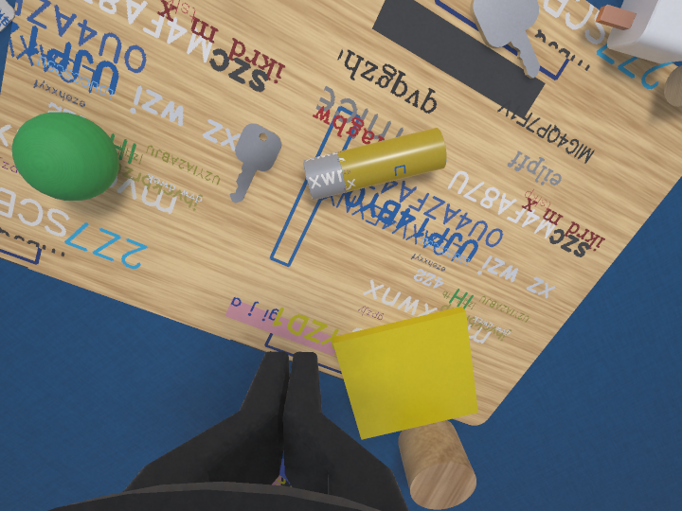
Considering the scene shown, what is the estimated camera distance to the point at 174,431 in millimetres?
263

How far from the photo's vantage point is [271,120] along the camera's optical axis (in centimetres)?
19.1

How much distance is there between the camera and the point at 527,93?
0.638ft

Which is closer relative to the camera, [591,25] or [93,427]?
[591,25]

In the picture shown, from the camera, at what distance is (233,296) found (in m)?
0.227

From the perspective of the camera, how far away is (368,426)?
26.4 centimetres

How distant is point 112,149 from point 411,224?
0.517 feet

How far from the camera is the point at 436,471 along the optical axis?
0.241m

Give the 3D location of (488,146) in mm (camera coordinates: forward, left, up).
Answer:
(203, -80, 60)

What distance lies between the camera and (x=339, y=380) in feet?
0.841

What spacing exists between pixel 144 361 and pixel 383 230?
17.4 cm

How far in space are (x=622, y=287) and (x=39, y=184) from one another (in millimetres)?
328

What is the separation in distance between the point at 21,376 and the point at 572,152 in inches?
14.22

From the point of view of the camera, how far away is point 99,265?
0.214 metres

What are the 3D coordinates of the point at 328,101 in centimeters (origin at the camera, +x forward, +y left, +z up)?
(19.0, 0.7, 7.8)

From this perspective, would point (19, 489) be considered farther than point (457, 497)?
Yes
